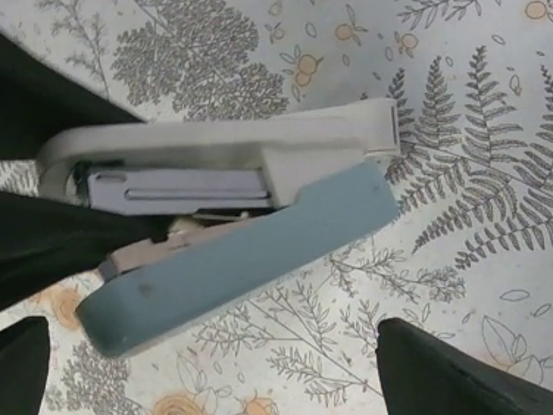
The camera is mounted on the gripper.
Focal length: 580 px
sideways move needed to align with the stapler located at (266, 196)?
16mm right, roughly.
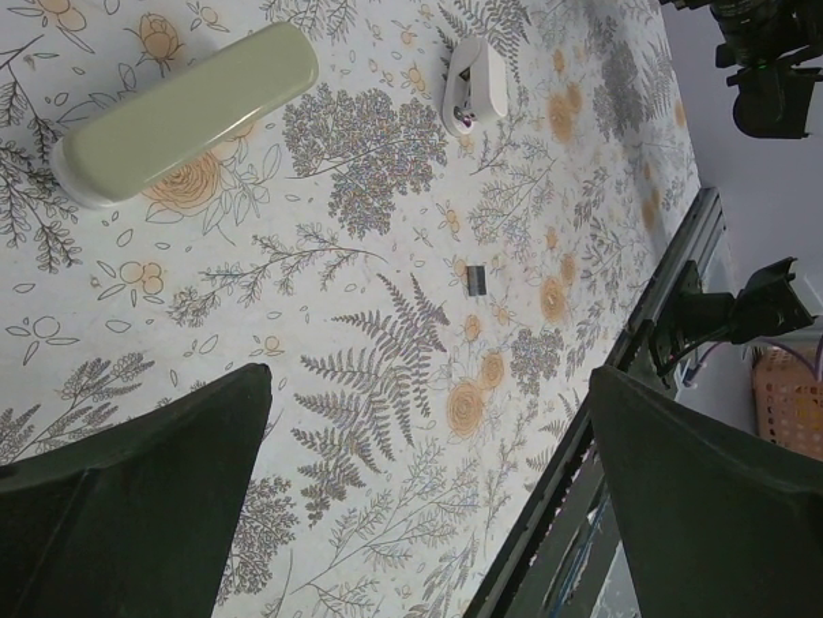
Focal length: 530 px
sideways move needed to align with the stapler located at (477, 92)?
30mm right, roughly.
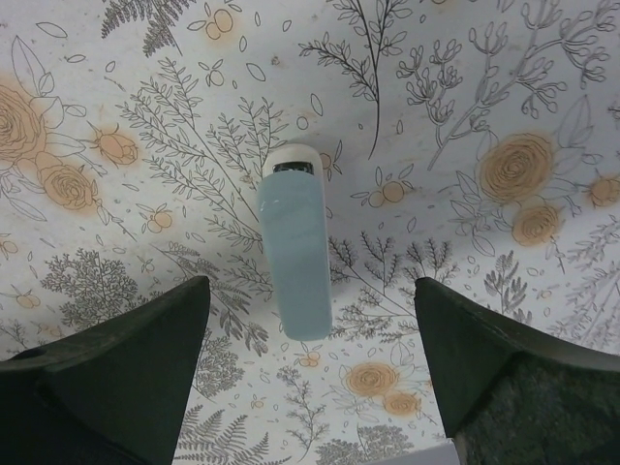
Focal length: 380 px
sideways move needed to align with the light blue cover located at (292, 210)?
8mm left, roughly.
